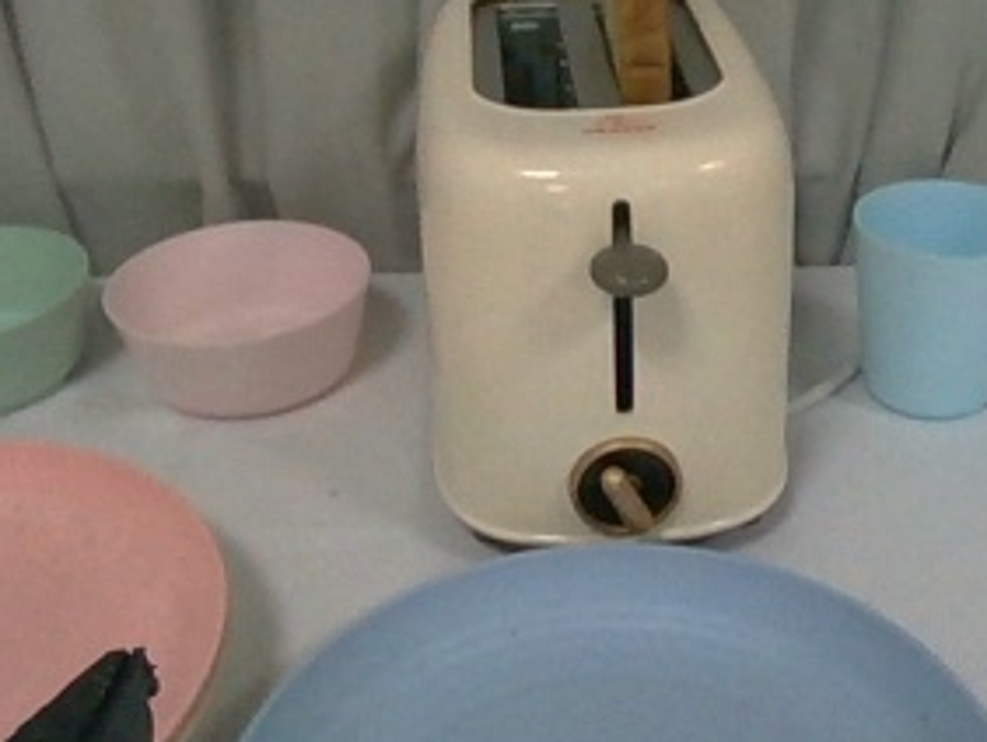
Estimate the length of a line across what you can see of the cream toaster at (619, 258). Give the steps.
Actual span ≈ 12.4 cm
Edge pixels: (426, 267), (790, 251)
Span in pixels = √((790 − 426)² + (267 − 251)²) = 364 px
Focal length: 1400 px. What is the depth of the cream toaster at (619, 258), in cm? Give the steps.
Depth = focal length × actual span ÷ span in pixels = 1400 × 12.4 ÷ 364 = 47.7 cm
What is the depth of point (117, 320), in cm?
59.4
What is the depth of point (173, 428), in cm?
60.5
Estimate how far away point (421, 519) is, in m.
0.548
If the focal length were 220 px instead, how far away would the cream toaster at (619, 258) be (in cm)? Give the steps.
Depth = focal length × actual span ÷ span in pixels = 220 × 12.4 ÷ 364 = 7.5 cm
